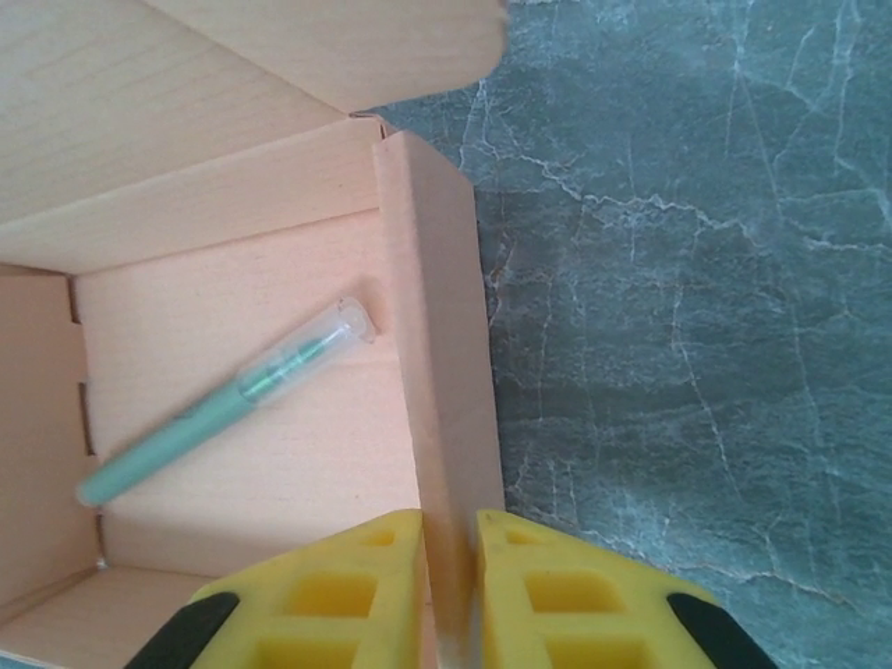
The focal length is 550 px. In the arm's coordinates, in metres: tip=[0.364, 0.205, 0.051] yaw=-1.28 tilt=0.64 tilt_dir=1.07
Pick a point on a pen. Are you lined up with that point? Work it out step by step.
Pen: at (223, 406)
Where the gripper would land, going straight down: (453, 534)
Error right in the picture: about -0.082 m
Error up in the picture: about 0.013 m
Picture right, in the arm's axes = (cos(yaw), sin(yaw)) = (cos(-1.28), sin(-1.28)) = (0.287, -0.958)
Picture up, in the arm's axes = (-sin(yaw), cos(yaw)) = (0.958, 0.287)
Move = error right * picture right + error up * picture up = -0.082 * (0.287, -0.958) + 0.013 * (0.958, 0.287) = (-0.011, 0.082) m
Target = tip + move = (0.364, 0.205) + (-0.011, 0.082) = (0.353, 0.287) m
Length of the move = sqrt((-0.011)^2 + 0.082^2) = 0.083 m
Lined up (within 0.02 m)? 0.083 >= 0.02, so no
